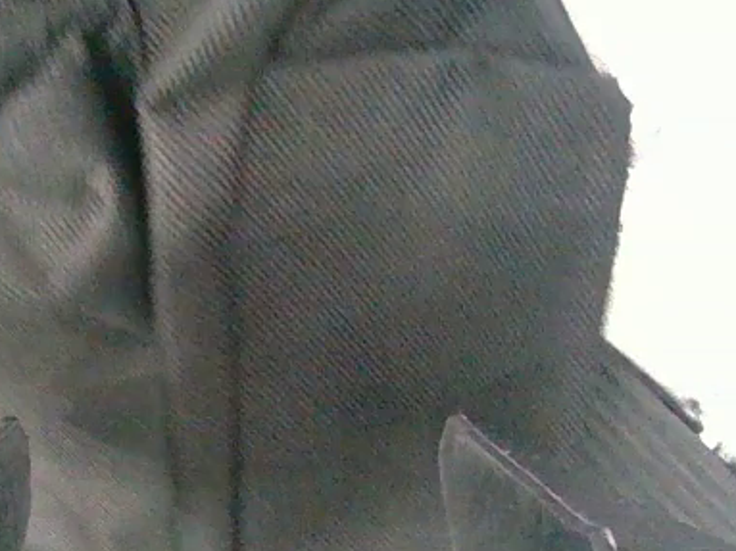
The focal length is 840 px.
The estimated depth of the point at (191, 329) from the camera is 0.146 m.
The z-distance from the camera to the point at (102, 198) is 0.140 m.
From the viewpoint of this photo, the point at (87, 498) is 0.161 m away.
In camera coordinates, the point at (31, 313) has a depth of 0.150 m.
